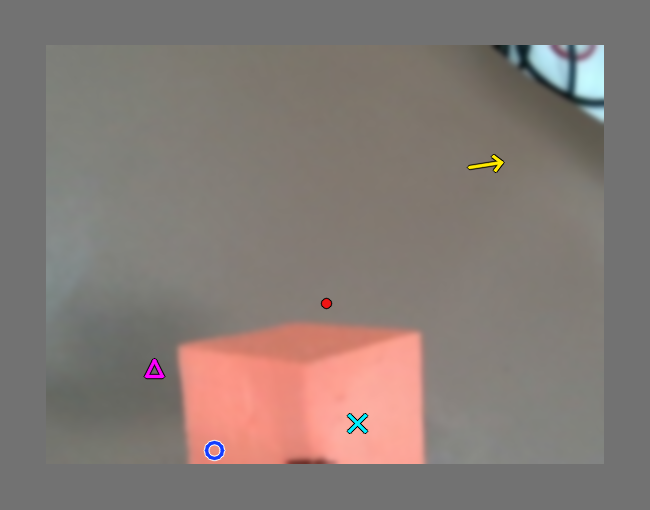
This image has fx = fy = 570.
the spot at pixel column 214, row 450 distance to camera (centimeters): 17.6
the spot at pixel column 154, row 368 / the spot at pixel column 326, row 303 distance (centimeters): 10.1
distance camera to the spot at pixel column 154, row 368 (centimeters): 29.5
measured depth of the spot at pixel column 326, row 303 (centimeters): 32.6
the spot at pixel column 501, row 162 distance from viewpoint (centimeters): 37.7
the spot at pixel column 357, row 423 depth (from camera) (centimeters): 16.9
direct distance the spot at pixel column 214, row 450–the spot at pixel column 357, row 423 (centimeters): 4.7
